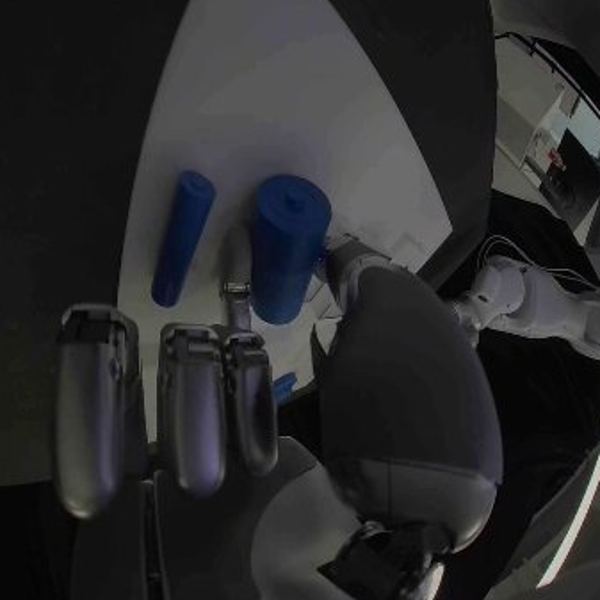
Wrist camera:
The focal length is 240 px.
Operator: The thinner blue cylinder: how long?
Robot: 1.9 inches
